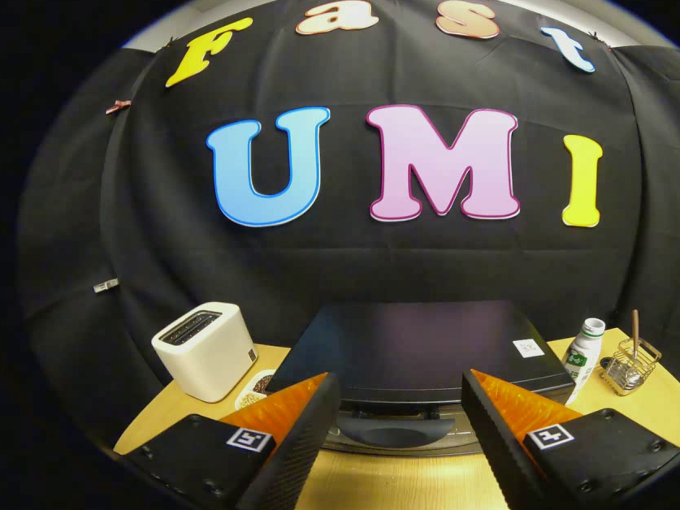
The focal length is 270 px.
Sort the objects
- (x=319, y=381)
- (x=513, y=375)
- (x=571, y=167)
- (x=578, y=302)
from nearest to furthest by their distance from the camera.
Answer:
1. (x=319, y=381)
2. (x=513, y=375)
3. (x=571, y=167)
4. (x=578, y=302)

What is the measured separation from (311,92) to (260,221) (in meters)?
0.381

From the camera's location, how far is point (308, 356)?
28.5 centimetres

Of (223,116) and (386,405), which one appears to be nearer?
(386,405)

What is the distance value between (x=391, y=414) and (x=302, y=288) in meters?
0.485

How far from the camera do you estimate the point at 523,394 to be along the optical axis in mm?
83

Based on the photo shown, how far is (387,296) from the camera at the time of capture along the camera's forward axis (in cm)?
63.4

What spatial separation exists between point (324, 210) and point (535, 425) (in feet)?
1.921

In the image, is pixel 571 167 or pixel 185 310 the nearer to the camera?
pixel 571 167

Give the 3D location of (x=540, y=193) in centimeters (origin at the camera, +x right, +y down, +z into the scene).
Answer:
(48.1, -18.5, 50.4)

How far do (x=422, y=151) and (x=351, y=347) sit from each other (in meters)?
0.485

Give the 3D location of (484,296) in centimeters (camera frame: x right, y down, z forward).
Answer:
(36.3, 12.3, 59.6)

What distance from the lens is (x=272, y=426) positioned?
3.31 inches

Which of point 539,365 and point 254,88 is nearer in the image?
point 539,365

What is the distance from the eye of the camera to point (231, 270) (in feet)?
2.226

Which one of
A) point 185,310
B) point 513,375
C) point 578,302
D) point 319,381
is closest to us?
point 319,381

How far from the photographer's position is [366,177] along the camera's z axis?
56.8 cm

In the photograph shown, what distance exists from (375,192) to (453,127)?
256mm

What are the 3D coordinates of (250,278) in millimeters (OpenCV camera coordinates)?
(-239, 66, 676)

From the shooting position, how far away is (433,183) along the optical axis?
1.793 ft

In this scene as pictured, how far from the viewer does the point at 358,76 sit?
0.503 m

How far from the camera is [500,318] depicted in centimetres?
30.1

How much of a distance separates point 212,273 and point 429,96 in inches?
29.66
